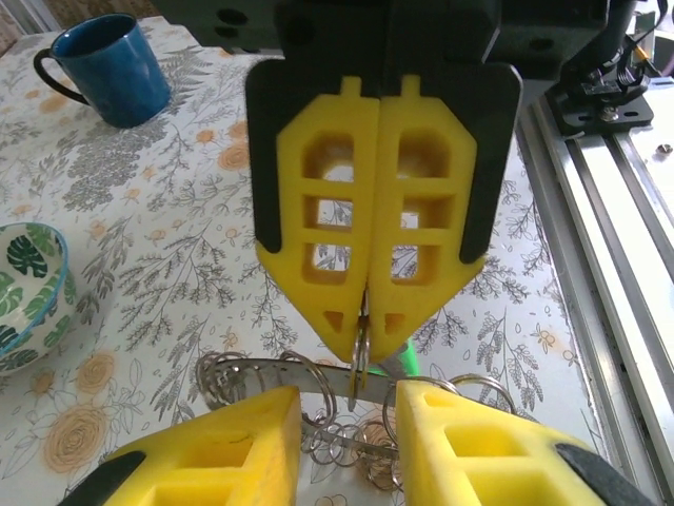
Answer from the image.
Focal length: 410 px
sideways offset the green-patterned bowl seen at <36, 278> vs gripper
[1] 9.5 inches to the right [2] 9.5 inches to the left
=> 2
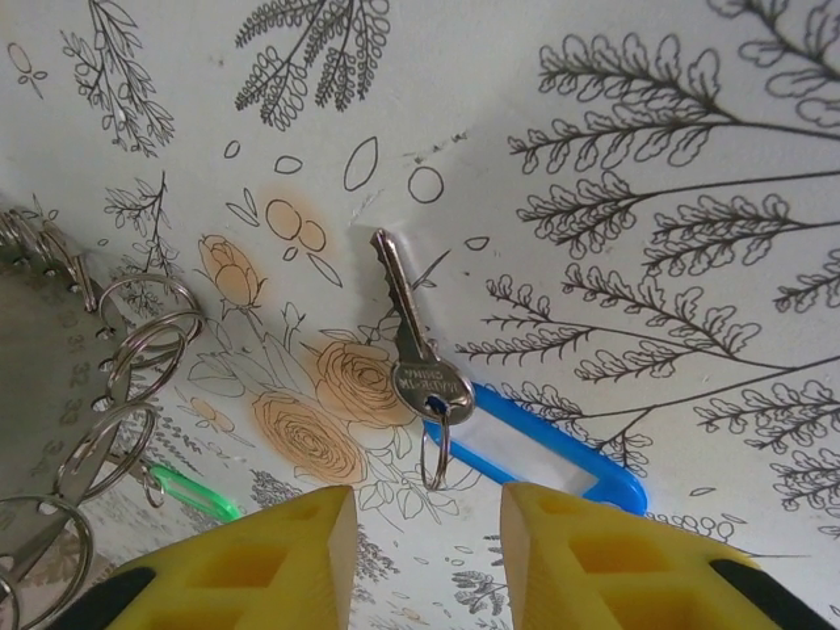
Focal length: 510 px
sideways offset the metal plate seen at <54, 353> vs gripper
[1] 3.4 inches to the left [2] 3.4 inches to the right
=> 1
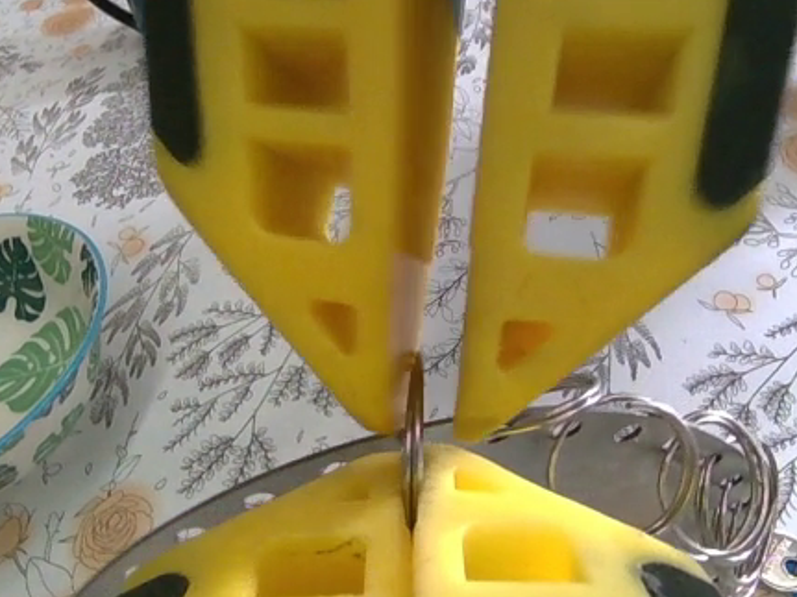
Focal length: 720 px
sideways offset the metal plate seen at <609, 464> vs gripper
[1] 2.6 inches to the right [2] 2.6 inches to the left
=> 1
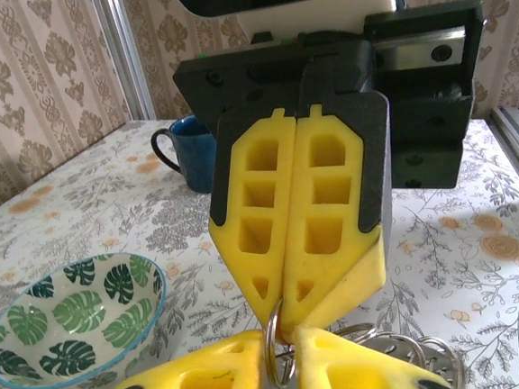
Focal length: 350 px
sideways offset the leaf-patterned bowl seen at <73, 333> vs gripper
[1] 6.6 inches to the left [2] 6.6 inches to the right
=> 1
